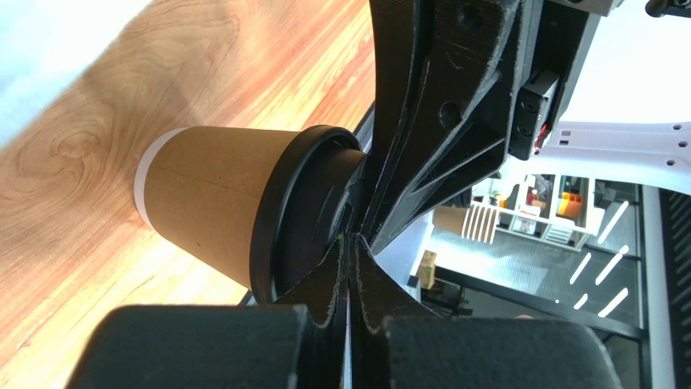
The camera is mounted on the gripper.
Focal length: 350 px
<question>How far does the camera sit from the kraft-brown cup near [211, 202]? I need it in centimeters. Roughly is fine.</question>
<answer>From the viewpoint of this photo, the kraft-brown cup near [211, 202] is 14 centimeters away.</answer>
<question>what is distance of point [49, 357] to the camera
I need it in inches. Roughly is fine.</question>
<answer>Seen from the camera, point [49, 357] lies at a depth of 6 inches.</answer>
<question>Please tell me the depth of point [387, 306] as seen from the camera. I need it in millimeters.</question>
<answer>The estimated depth of point [387, 306] from the camera is 75 millimeters.</answer>
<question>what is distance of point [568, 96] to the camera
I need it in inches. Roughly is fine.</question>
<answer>The depth of point [568, 96] is 6 inches.</answer>
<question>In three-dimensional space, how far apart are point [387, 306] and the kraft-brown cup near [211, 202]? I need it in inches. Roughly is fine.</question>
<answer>Point [387, 306] and the kraft-brown cup near [211, 202] sit about 4 inches from each other.</answer>
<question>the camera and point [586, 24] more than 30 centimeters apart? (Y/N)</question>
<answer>N</answer>
